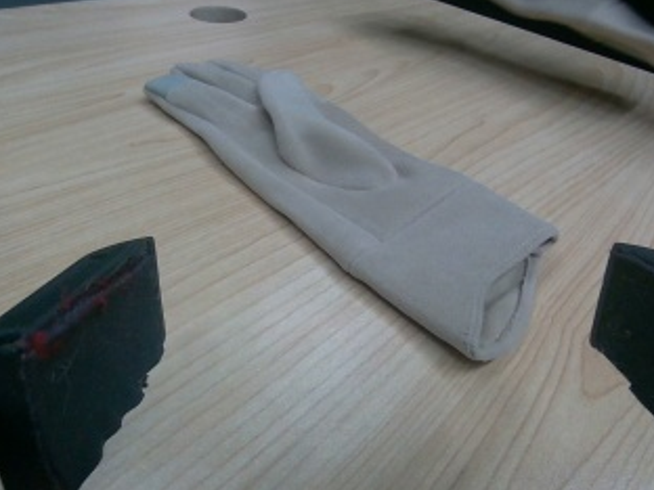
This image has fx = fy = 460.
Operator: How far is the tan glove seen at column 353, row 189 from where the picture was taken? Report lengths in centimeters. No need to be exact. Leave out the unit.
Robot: 22
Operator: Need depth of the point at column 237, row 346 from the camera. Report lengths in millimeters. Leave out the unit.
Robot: 151
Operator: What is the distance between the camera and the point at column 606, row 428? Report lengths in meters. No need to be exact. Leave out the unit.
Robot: 0.14
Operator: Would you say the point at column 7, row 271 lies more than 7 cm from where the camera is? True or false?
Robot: True.
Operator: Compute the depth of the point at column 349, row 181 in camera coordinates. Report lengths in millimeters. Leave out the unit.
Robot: 229
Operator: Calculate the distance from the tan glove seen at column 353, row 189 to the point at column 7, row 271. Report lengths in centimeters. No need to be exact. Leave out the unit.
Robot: 15
